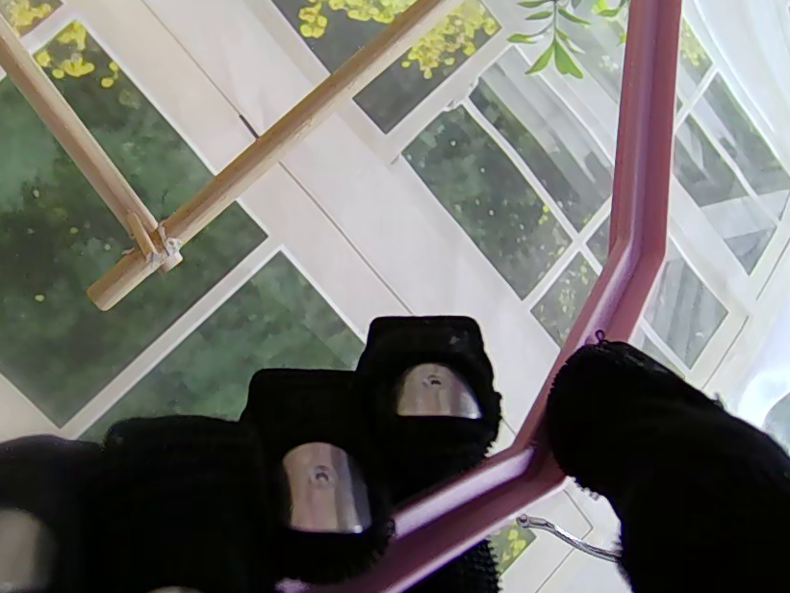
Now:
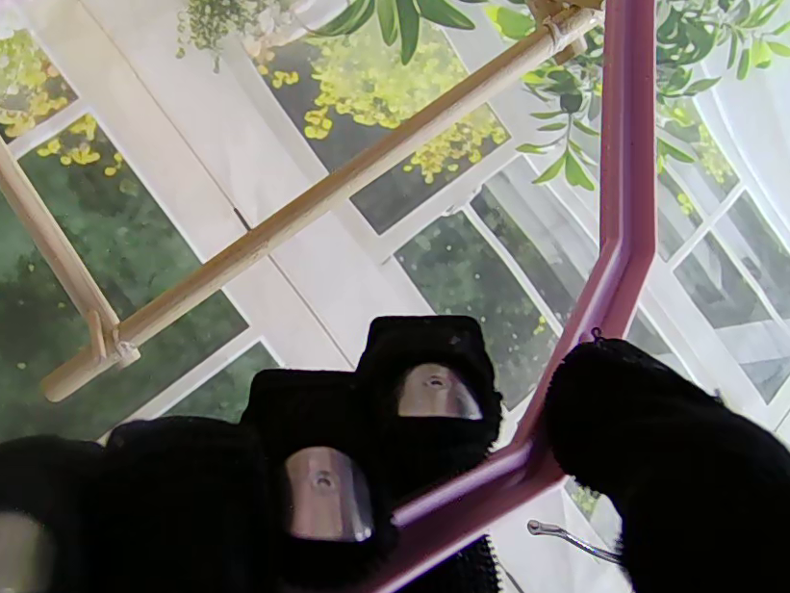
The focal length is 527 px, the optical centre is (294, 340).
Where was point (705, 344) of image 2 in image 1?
[692, 222]
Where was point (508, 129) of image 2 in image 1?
[498, 19]
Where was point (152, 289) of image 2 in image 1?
[166, 205]
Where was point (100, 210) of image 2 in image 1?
[102, 125]
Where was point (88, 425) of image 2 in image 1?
[114, 354]
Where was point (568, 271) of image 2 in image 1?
[565, 160]
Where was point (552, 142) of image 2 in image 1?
[541, 31]
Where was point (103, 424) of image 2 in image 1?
[131, 350]
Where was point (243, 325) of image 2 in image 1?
[262, 236]
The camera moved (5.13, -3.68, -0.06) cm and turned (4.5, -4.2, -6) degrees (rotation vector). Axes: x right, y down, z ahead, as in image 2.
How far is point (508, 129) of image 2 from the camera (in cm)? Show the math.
In image 1: (498, 19)
Lens distortion: small
Corrected for the turn = (498, 19) rotated by (-4.5, 4.2, 6) degrees = (564, 88)
Shift in x = 564 − 508 = 56 px
Pixels from centre = 564 − 294 = 270 px
Depth = (focal length × move right − pixels from centre × move ahead) ÷ shift = (527 × 5.13 − 270 × (-0.06)) ÷ 56 = (2703.51 − (-16.2)) ÷ 56 = 2719.71 ÷ 56 = 48.6 cm
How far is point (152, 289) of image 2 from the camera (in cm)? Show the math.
In image 1: (166, 205)
Lens distortion: small
Corrected for the turn = (166, 205) rotated by (-4.5, 4.2, 6) degrees = (220, 240)
Shift in x = 220 − 152 = 68 px
Pixels from centre = 220 − 294 = -74 px
Depth = (focal length × move right − pixels from centre × move ahead) ÷ shift = (527 × 5.13 − (-74) × (-0.06)) ÷ 68 = (2703.51 − 4.44) ÷ 68 = 2699.07 ÷ 68 = 39.7 cm
